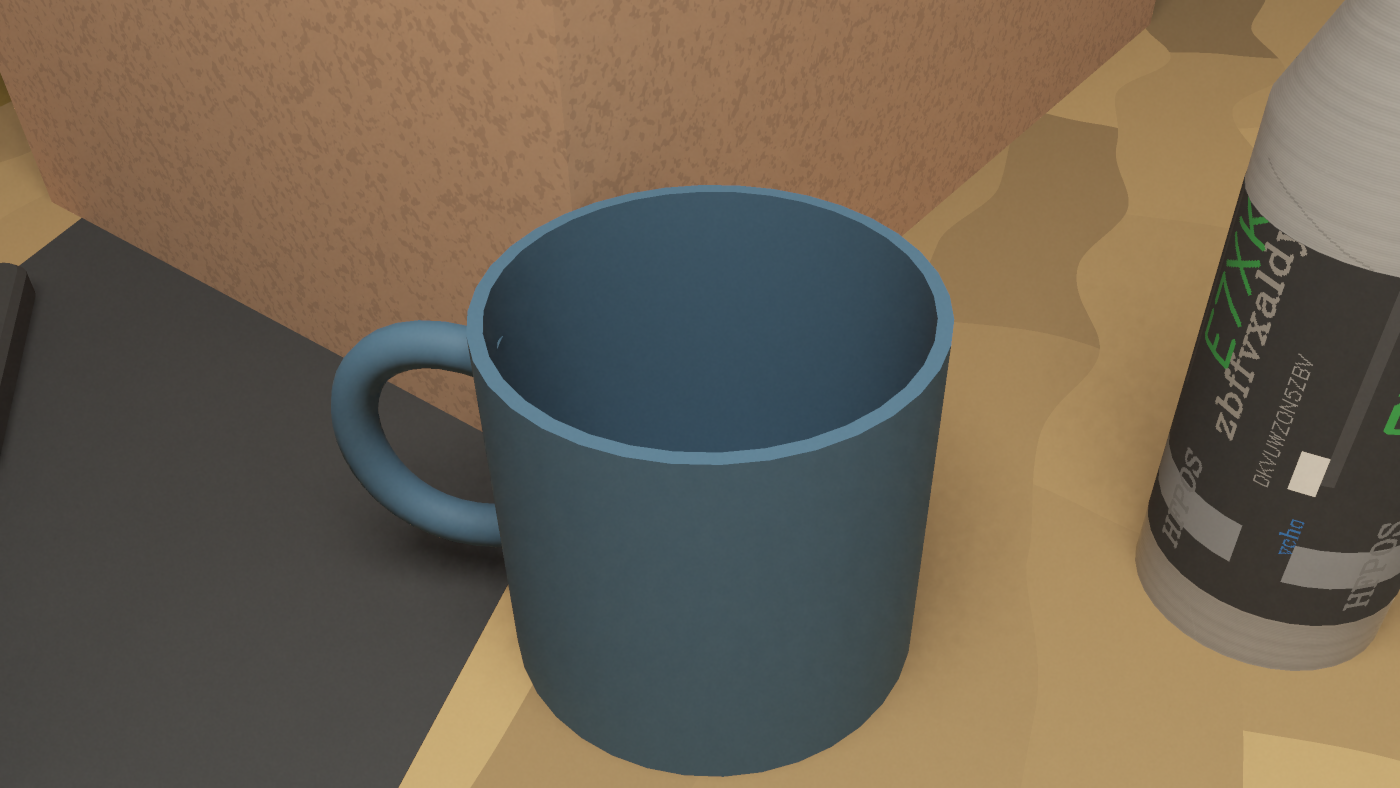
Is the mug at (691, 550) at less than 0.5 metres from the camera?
yes

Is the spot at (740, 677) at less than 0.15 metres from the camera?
no

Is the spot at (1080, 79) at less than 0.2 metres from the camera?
no

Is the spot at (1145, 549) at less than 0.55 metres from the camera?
yes

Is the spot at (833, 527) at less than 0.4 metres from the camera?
yes

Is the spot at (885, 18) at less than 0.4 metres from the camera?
yes

